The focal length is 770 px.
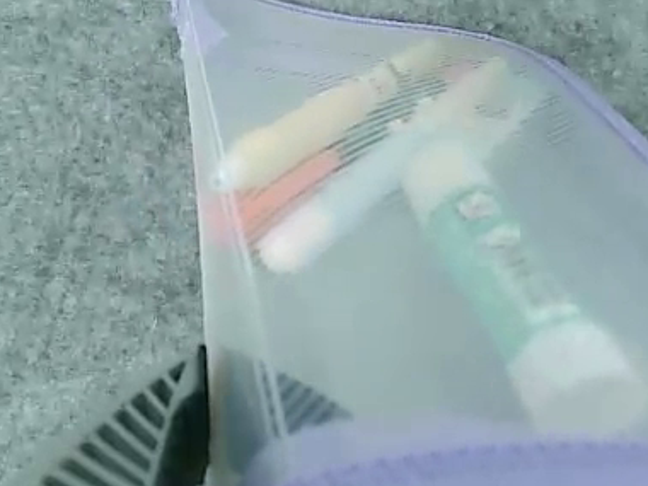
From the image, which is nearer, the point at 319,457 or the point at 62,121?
the point at 319,457

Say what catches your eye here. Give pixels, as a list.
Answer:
- green-and-white glue stick (507,289)

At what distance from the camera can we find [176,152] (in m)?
0.258

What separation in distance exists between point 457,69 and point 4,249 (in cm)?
16.3

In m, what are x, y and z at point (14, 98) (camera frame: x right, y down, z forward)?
(-0.102, -0.048, 0.249)

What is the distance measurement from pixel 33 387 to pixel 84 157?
7.7 cm

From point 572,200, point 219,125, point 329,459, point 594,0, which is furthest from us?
point 594,0

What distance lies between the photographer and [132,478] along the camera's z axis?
9.5 cm

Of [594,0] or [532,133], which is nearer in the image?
[532,133]

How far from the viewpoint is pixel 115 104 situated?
25.5 centimetres

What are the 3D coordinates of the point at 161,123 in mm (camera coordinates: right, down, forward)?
(-55, -40, 257)

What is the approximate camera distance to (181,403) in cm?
11.4

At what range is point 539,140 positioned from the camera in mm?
266

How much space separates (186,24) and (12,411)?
0.141 meters

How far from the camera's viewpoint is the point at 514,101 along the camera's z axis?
266 mm

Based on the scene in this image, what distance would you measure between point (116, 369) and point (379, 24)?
148 mm

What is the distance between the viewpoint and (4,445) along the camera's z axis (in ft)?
0.797

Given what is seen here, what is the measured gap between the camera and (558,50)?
28.5cm
